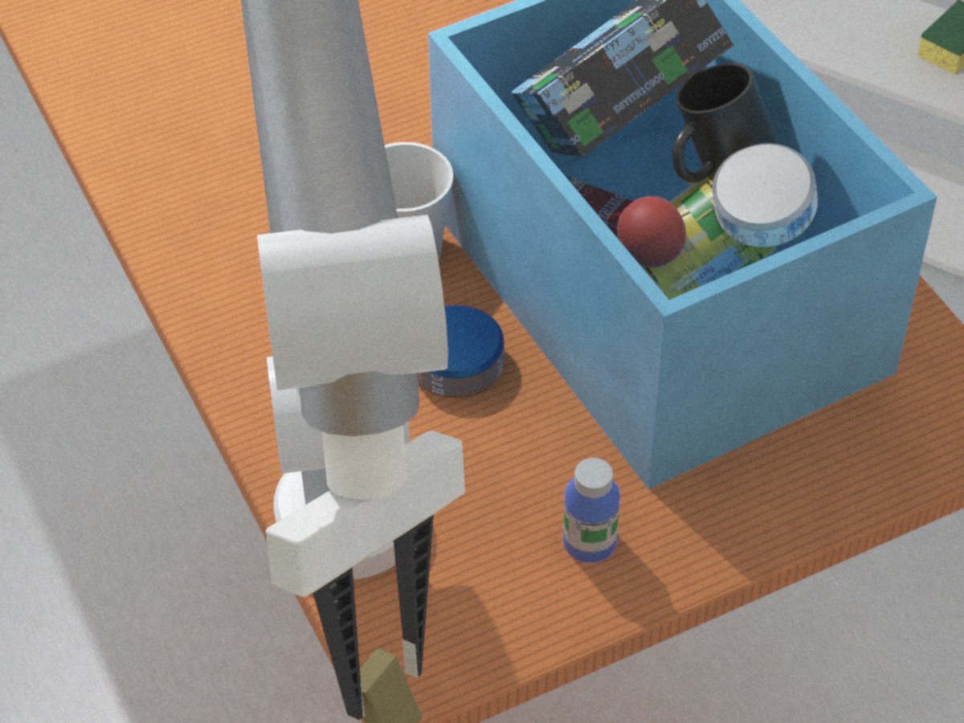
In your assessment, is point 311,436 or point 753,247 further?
point 753,247

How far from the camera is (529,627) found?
5.303 ft

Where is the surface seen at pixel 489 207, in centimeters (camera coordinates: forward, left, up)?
(178.3, -0.7, 13.6)

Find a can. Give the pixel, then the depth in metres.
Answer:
(467, 354), 1.757 metres

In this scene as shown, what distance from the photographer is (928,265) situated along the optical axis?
2.941 m

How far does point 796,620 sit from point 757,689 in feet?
0.382

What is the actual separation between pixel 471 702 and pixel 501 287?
1.397 ft

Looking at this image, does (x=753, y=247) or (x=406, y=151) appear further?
(x=406, y=151)

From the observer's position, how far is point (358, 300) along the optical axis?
114.1cm

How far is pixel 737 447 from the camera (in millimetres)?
1732

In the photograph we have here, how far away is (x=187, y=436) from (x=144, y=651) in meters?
0.344

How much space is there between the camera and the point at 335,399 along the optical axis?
1178 millimetres

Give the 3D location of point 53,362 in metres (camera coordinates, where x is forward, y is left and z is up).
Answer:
(2.833, 0.603, -0.002)

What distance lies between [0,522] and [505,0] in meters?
1.035

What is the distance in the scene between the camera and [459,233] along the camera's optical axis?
188.2cm

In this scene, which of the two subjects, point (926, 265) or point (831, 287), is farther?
point (926, 265)

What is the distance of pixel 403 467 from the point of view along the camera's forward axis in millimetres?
1227

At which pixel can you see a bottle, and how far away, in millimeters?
(591, 512), 1606 millimeters

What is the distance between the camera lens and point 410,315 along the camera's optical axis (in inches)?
45.14
